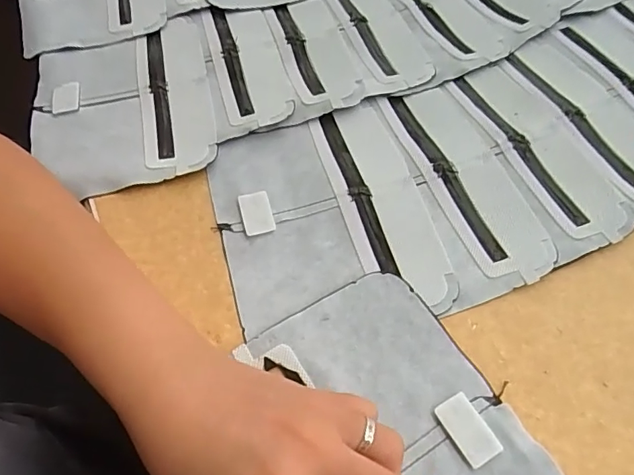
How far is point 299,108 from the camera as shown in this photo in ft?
1.181

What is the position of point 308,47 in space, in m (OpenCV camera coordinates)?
(-0.007, -0.158, 0.399)

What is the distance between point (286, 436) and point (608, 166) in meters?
0.286

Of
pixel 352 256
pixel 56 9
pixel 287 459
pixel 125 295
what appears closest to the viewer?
pixel 287 459

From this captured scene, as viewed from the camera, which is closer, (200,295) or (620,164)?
(200,295)

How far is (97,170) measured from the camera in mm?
324

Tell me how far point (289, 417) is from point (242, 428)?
2.0cm

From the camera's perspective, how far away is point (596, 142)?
0.342 m

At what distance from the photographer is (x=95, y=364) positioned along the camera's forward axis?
0.687 feet

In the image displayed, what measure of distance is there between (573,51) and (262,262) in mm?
311

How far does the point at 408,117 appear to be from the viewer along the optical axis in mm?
366

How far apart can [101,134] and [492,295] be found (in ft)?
0.940

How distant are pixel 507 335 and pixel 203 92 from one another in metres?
0.275

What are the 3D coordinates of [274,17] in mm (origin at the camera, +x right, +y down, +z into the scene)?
(-38, -194, 423)

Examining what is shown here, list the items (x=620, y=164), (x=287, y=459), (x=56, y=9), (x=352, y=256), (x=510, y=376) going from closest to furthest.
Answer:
(x=287, y=459)
(x=510, y=376)
(x=352, y=256)
(x=620, y=164)
(x=56, y=9)

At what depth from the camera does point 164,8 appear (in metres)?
0.418

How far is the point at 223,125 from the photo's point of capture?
34.8cm

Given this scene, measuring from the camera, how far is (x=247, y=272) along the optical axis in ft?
0.950

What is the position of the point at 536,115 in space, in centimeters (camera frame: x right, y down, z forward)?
(16.2, -9.0, 35.2)

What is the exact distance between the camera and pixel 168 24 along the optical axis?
1.380ft

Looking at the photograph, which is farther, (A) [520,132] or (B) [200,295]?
(A) [520,132]

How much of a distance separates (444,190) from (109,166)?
0.227m

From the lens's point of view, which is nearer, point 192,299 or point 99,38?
point 192,299
